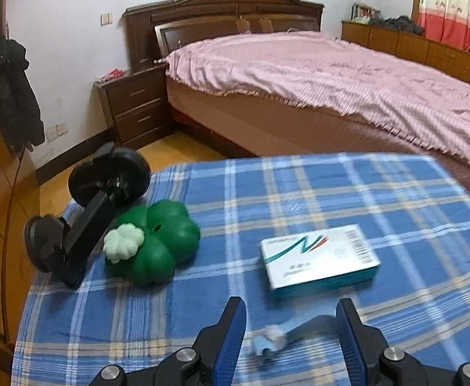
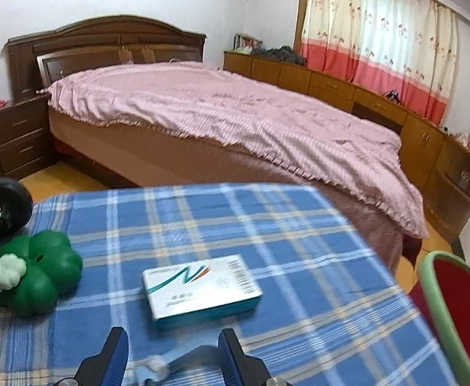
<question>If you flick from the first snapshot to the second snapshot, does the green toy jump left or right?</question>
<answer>left</answer>
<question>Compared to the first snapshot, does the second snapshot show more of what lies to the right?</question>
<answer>yes</answer>
